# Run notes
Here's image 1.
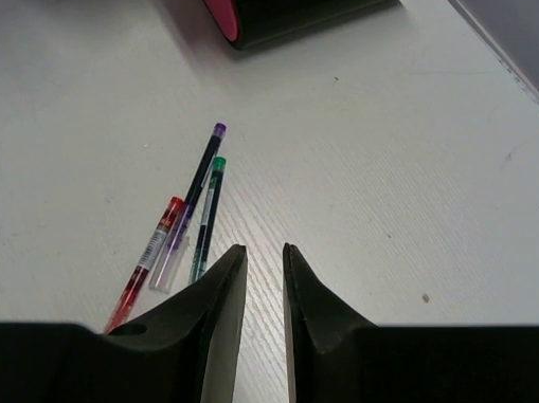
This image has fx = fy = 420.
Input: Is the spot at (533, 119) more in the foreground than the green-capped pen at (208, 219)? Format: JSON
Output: {"answer": false}
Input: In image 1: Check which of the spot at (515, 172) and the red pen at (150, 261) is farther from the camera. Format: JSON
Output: {"answer": "spot at (515, 172)"}
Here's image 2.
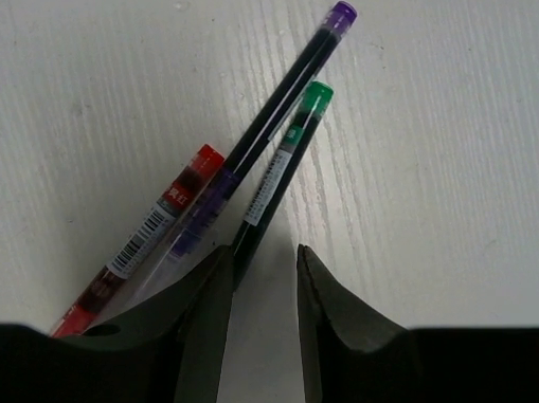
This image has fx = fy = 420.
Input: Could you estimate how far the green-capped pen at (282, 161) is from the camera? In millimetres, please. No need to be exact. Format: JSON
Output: {"answer_mm": 155}
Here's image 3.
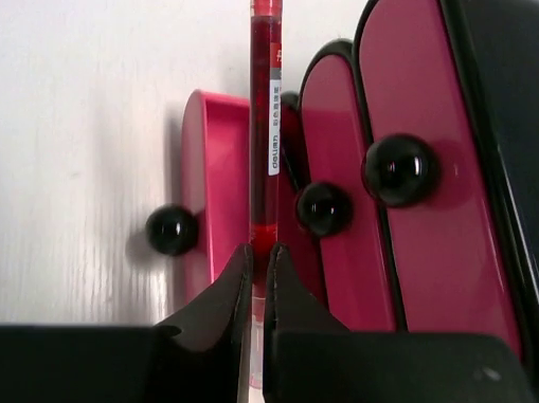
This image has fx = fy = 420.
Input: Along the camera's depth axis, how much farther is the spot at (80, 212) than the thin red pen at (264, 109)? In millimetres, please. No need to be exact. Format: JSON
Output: {"answer_mm": 121}
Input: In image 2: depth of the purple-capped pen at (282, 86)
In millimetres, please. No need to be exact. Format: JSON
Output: {"answer_mm": 157}
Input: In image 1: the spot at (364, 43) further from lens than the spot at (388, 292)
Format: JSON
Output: {"answer": true}
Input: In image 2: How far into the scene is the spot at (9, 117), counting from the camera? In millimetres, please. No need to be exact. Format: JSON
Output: {"answer_mm": 154}
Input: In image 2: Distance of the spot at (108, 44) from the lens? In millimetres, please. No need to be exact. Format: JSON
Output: {"answer_mm": 155}
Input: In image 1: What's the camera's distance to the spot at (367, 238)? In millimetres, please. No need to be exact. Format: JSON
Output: {"answer_mm": 329}
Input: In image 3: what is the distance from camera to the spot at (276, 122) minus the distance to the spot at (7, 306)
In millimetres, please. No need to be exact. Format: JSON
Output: {"answer_mm": -89}
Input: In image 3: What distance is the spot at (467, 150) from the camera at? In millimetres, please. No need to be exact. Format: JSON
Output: {"answer_mm": 153}
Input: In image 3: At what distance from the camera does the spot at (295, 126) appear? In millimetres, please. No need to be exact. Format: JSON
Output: {"answer_mm": 278}
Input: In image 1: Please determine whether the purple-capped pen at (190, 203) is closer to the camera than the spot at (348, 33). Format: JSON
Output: {"answer": true}
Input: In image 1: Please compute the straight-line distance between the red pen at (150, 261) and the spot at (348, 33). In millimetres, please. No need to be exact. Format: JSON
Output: {"answer_mm": 284}
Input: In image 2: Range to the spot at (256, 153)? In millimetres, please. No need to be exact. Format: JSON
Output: {"answer_mm": 157}
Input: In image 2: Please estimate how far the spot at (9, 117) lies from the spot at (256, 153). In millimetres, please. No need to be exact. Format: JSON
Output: {"answer_mm": 91}
